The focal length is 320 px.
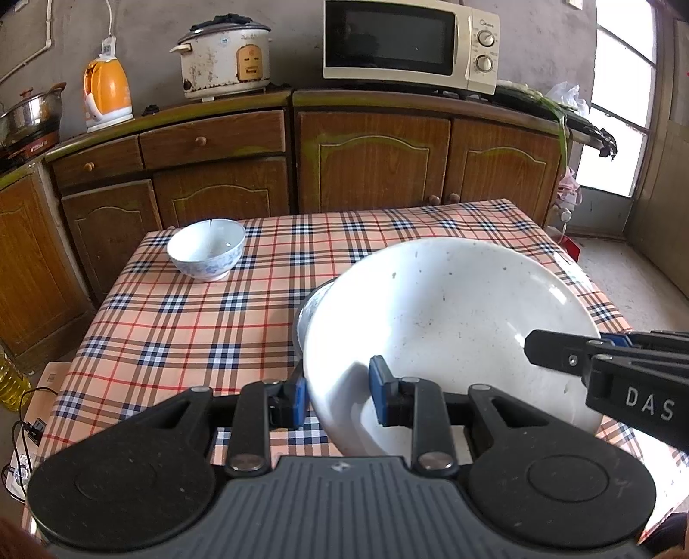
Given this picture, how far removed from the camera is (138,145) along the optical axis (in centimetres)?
62.5

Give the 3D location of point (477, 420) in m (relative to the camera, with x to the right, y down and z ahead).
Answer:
(0.037, 0.035, 0.078)

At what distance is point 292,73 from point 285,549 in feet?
4.129

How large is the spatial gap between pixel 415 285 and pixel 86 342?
45.7cm

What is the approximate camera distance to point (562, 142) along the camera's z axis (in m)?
0.655

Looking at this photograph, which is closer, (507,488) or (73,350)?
(507,488)

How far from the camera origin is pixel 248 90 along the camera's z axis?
29.44 inches

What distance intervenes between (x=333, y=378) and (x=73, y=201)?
1.037 metres

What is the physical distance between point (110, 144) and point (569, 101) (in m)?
1.553

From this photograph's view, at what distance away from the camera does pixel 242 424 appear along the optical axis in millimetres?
76

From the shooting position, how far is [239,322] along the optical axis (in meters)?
0.425

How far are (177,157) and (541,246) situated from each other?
86.8cm

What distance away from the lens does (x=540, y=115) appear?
2.226 ft

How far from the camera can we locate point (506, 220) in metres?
0.685

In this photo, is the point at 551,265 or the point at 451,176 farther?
the point at 451,176

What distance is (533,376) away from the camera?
15.2 centimetres

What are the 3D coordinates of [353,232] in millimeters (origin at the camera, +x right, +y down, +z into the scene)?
(20, -115, 610)

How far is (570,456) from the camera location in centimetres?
5.1

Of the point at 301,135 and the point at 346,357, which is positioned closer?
the point at 346,357

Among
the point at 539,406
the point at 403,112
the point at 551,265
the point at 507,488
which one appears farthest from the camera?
the point at 403,112

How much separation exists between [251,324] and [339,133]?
1.674 feet

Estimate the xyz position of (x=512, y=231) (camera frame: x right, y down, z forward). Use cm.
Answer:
(38.3, -13.9, 64.4)

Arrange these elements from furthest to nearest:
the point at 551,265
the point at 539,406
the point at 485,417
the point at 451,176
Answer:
1. the point at 451,176
2. the point at 551,265
3. the point at 539,406
4. the point at 485,417
